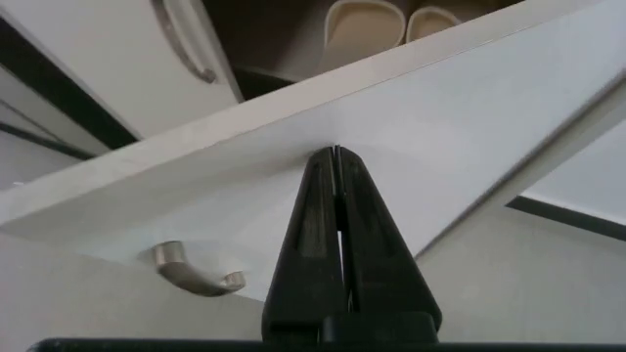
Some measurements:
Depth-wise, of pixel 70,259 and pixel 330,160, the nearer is pixel 330,160.
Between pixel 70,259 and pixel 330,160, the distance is 1.15 m.
